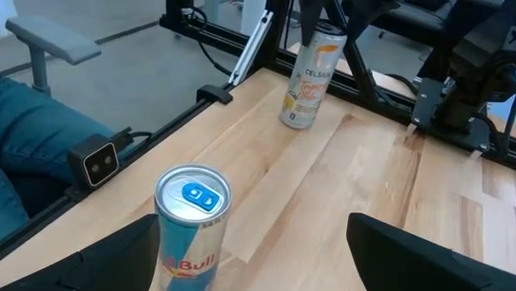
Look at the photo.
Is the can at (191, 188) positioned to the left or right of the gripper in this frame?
Left.
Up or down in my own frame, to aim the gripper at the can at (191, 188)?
Down.
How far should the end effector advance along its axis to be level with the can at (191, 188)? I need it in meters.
0.098 m.
